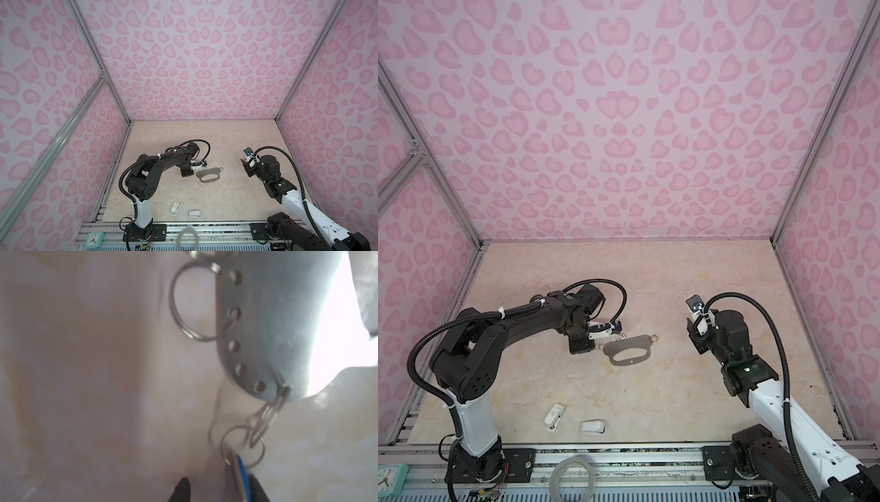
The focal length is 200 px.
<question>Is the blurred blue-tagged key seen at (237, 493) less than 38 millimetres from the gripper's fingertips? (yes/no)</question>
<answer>yes</answer>
